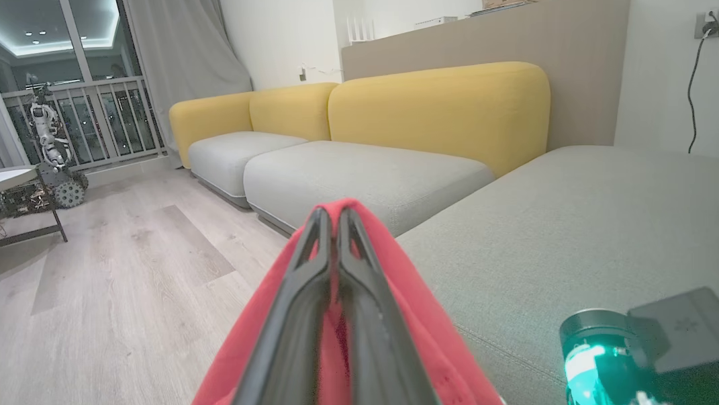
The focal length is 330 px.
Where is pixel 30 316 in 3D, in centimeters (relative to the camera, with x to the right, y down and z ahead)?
(-127.4, 44.9, 118.7)

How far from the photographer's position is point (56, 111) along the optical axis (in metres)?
2.71

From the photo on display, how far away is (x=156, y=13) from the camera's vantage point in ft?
10.00

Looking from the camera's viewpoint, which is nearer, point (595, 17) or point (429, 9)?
point (595, 17)

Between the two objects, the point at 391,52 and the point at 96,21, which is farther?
the point at 96,21

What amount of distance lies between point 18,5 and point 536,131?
4392mm

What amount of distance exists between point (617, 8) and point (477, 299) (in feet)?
4.20

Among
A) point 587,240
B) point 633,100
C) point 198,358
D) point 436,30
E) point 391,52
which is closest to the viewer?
point 587,240

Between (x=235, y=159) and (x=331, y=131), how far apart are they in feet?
2.07

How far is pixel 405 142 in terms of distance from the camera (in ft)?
5.27

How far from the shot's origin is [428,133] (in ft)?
4.87

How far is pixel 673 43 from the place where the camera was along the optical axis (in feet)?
3.80

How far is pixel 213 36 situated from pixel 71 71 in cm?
144.4

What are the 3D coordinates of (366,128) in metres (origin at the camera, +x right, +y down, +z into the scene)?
(0.034, -0.417, 1.821)

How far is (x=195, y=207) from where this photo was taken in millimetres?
2173

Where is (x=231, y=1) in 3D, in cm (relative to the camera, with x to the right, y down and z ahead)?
(-139.3, -218.8, 331.3)

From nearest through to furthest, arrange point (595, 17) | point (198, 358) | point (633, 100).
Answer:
point (198, 358) < point (595, 17) < point (633, 100)

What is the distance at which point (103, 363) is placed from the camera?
0.95m

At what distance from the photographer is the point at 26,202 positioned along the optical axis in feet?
7.81

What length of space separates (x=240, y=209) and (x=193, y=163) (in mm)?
903

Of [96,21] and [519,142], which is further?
[96,21]

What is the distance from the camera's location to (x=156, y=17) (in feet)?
10.00

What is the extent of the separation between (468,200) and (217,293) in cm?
96.1
